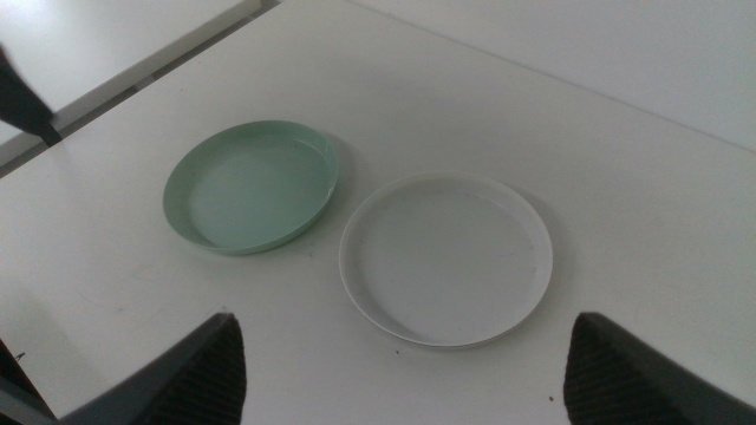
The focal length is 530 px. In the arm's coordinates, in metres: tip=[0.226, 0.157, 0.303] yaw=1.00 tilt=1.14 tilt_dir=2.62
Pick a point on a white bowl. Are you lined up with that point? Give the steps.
White bowl: at (447, 256)
Going straight down, the gripper lands: below the picture
Offset right in the picture ≈ 0.026 m
Offset up in the picture ≈ 0.261 m
Picture right, in the arm's axes = (cos(yaw), sin(yaw)) = (cos(1.00), sin(1.00)) = (0.540, 0.841)
Picture up, in the arm's axes = (-sin(yaw), cos(yaw)) = (-0.841, 0.540)
Move = offset right × picture right + offset up × picture up = 0.026 × (0.540, 0.841) + 0.261 × (-0.841, 0.540) = (-0.205, 0.163) m
Goal = tip + move = (0.226, 0.157) + (-0.205, 0.163) = (0.021, 0.320) m
Distance to move = √((-0.205)² + 0.163²) = 0.262 m
Lined up (within 0.02 m)? 0.262 ≥ 0.02, so no
